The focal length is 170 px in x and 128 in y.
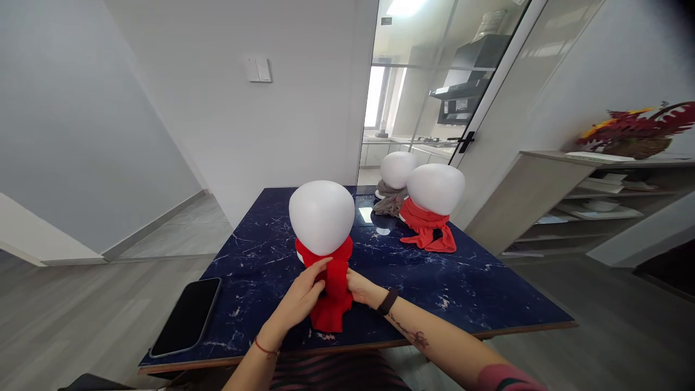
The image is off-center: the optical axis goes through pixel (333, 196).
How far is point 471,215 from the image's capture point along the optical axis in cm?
130.2

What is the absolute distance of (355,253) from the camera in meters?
0.506

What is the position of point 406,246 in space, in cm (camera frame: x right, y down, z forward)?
(23.0, 21.1, 53.1)

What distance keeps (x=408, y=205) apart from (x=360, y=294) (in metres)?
0.416

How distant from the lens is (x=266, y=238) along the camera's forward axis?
56.6 centimetres

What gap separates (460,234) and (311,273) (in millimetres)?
565

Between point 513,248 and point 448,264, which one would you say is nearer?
point 448,264

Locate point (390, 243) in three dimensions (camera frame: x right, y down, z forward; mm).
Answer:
(182, 201, 539)

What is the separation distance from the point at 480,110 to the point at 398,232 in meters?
1.119

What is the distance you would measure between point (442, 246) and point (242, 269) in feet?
1.926

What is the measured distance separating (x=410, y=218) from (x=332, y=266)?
392 millimetres

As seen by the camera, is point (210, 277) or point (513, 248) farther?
point (513, 248)

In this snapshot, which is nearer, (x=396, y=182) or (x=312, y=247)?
(x=312, y=247)

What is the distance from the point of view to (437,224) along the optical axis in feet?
1.865

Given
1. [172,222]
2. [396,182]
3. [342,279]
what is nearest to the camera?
[342,279]

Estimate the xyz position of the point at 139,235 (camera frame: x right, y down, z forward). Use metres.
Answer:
(-1.979, 0.535, 1.709)

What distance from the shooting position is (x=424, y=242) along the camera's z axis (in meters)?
0.525

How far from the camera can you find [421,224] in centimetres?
58.1

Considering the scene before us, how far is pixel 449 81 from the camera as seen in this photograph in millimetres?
1843

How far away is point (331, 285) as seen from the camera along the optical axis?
337 mm

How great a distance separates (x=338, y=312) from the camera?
1.080 ft

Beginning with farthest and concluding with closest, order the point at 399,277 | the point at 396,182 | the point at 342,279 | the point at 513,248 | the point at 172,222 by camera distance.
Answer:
the point at 172,222
the point at 513,248
the point at 396,182
the point at 399,277
the point at 342,279

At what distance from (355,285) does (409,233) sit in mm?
332
